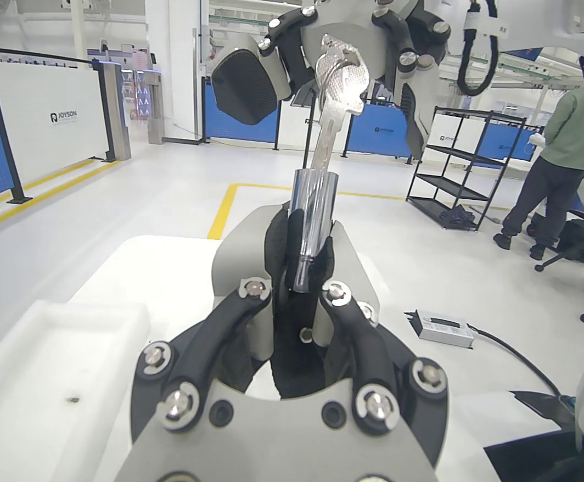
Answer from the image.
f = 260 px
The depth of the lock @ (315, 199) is 111 millimeters.
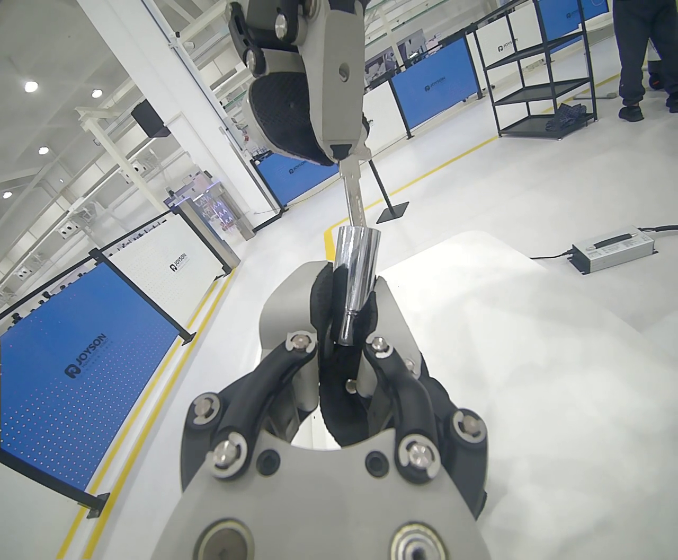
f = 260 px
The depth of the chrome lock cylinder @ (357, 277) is 108 millimeters.
